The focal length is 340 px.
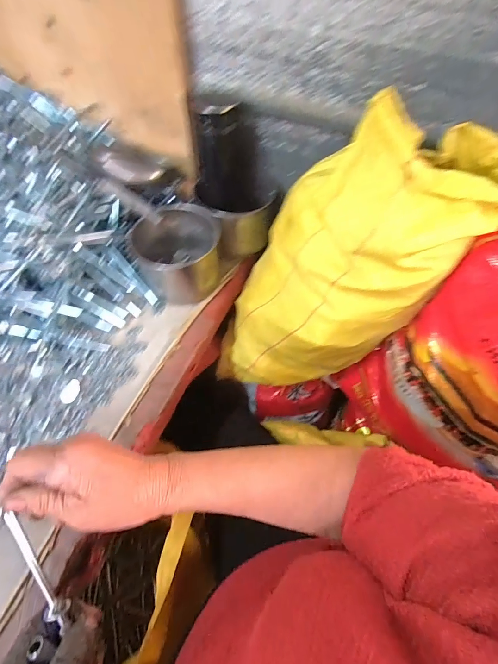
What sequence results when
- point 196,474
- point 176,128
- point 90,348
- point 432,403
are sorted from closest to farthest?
point 196,474
point 432,403
point 90,348
point 176,128

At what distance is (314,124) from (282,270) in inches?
8.78

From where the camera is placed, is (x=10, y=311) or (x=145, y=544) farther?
(x=145, y=544)

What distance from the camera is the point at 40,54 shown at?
1.755ft

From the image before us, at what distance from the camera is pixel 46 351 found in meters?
0.477

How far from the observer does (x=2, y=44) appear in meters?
0.558

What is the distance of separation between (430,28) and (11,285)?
2.012ft

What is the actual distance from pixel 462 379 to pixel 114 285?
1.677ft

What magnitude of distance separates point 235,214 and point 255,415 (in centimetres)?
39.0

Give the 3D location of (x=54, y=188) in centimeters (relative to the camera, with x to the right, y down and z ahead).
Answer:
(-29.7, -21.9, 51.4)

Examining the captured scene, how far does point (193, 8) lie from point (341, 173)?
30.5 cm

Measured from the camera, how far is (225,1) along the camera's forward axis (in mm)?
425

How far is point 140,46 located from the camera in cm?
48.1

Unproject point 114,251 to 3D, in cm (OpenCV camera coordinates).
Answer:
(-22.1, -13.2, 55.1)

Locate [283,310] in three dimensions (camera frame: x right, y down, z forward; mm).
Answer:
(53, -32, 509)

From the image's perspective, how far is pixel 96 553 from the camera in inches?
15.33

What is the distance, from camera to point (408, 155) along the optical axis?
341mm

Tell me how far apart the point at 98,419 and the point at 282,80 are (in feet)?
1.737

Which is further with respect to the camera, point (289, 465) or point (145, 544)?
point (145, 544)

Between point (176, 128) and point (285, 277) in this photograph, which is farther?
point (176, 128)

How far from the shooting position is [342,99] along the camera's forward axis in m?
0.465

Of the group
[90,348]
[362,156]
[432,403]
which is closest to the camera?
[362,156]

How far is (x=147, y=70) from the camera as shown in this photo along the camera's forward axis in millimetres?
501
